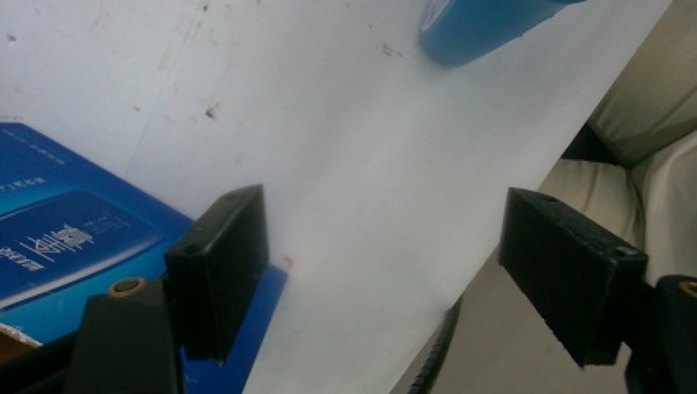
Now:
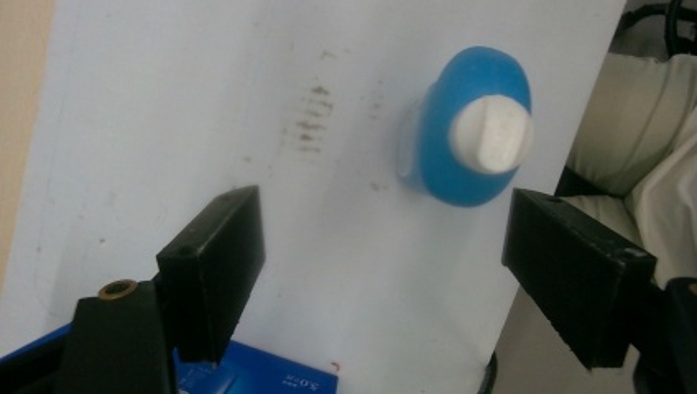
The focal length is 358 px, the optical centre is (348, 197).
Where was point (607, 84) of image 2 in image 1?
[674, 22]
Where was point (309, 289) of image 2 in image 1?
[277, 162]
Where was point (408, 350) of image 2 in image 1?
[377, 260]
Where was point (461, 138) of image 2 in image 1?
out of view
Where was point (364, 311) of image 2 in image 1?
[337, 203]
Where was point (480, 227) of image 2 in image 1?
[500, 132]
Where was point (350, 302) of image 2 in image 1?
[323, 189]
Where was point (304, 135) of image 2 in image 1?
out of view
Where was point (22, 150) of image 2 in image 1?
out of view
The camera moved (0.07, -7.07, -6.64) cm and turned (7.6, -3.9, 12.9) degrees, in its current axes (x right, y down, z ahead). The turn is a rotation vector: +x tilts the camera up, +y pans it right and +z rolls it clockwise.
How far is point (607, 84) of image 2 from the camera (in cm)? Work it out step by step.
In image 1: (674, 22)
Lens distortion: small
Corrected for the turn = (674, 22) rotated by (-7.6, 3.9, -12.9) degrees = (654, 0)
Shift in y = 0 - 84 = -84 px
Pixels from centre = 0 - 197 = -197 px
Depth = (focal length * move down - pixels from centre * move ahead) / shift = (358 * (-7.07) - (-197) * (-6.64)) / (-84) = (-2531.06 - 1308.08) / (-84) = -3839.14 / (-84) = 45.7 cm
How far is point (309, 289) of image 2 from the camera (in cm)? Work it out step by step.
In image 1: (277, 162)
Lens distortion: small
Corrected for the turn = (277, 162) rotated by (-7.6, 3.9, -12.9) degrees = (301, 223)
Shift in y = 223 - 289 = -66 px
Pixels from centre = 223 - 197 = 26 px
Depth = (focal length * move down - pixels from centre * move ahead) / shift = (358 * (-7.07) - 26 * (-6.64)) / (-66) = (-2531.06 - (-172.64)) / (-66) = -2358.42 / (-66) = 35.7 cm
